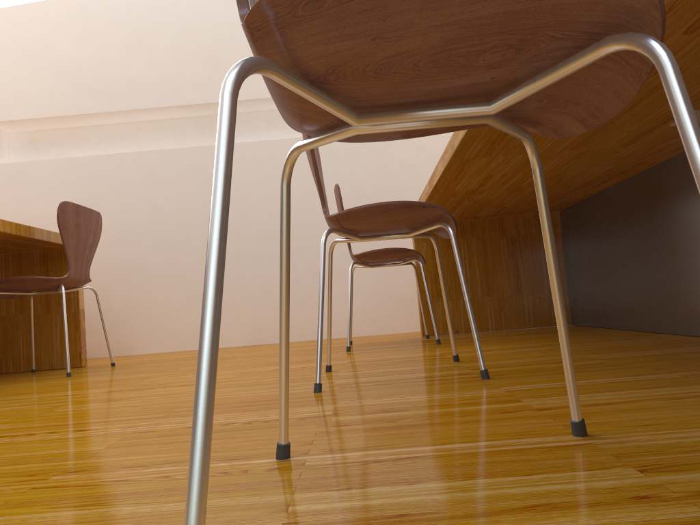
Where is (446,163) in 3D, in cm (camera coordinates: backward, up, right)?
(-175, 29, 28)

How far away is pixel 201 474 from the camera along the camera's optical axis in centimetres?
35

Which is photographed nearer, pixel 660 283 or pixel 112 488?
pixel 112 488

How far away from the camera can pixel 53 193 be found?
363 centimetres

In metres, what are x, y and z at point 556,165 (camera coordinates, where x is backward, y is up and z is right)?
(-1.88, 0.30, 0.64)

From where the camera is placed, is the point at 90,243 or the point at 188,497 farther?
the point at 90,243

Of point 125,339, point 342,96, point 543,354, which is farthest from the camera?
point 125,339

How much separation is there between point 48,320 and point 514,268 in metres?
2.22

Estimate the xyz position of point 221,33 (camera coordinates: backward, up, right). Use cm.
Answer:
(-368, 139, -78)

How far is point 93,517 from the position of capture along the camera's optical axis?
22.4 inches

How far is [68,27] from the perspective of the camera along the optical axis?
3.71 metres

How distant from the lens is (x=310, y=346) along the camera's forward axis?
9.59 ft

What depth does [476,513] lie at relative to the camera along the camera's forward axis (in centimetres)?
50

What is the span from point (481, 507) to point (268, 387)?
1.00 metres

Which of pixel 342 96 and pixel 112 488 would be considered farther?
pixel 112 488

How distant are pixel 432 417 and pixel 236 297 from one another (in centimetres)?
276

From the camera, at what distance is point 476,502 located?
524 millimetres

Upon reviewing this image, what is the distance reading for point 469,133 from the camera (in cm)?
143

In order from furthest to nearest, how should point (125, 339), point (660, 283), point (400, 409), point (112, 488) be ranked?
1. point (125, 339)
2. point (660, 283)
3. point (400, 409)
4. point (112, 488)

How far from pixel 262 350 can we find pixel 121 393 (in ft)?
4.55

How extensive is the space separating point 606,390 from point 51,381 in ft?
6.22

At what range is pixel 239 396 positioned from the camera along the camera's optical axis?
52.5 inches

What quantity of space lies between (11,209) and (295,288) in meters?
1.77
